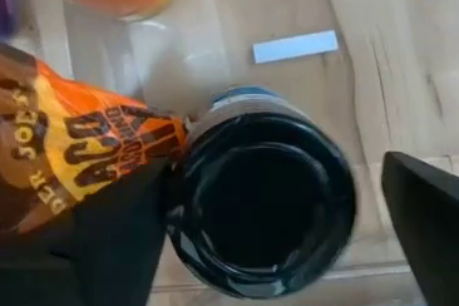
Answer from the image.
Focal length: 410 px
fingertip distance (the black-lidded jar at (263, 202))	2 centimetres
